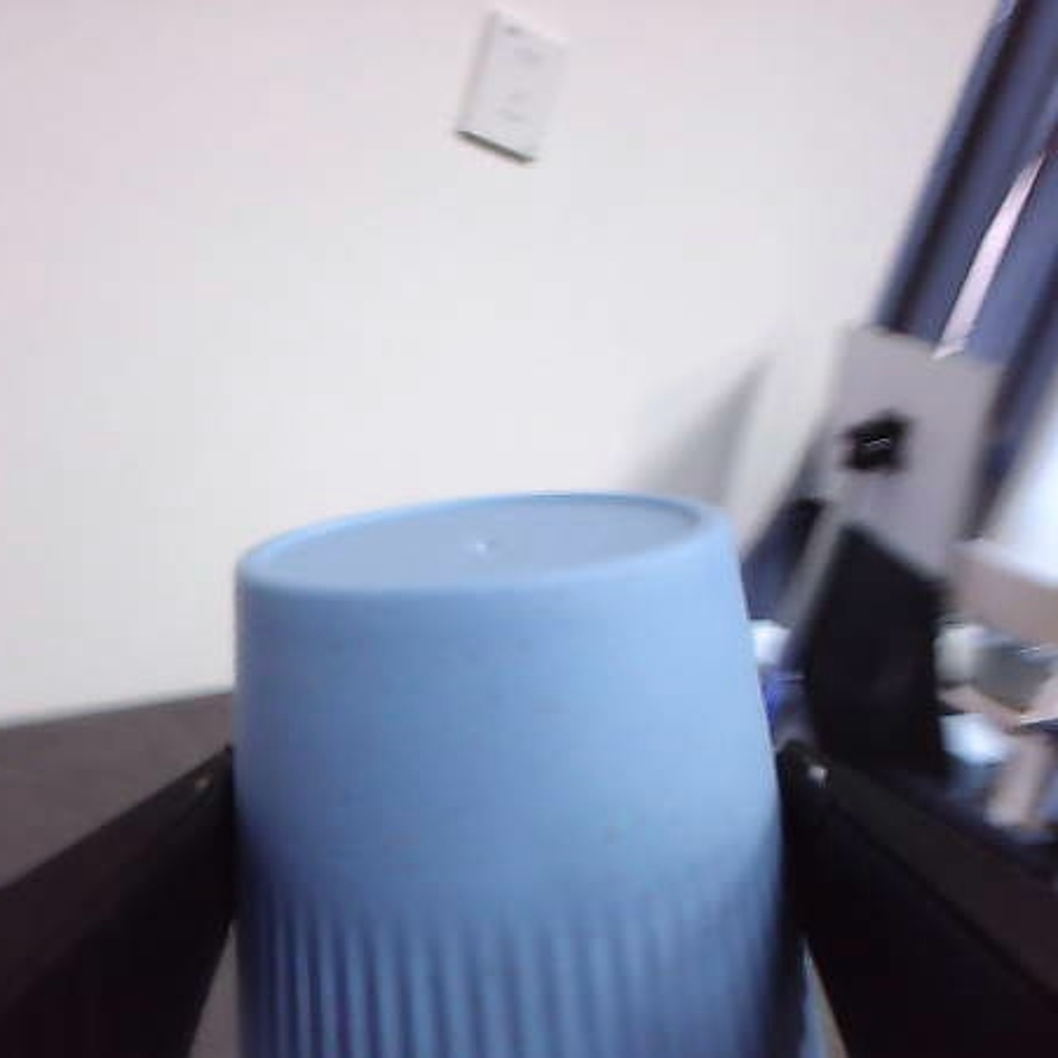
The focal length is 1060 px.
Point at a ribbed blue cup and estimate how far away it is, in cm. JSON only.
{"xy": [498, 681], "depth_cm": 9.2}
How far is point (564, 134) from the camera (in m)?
0.873
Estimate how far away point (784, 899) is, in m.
0.114
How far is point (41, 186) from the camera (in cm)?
62.1
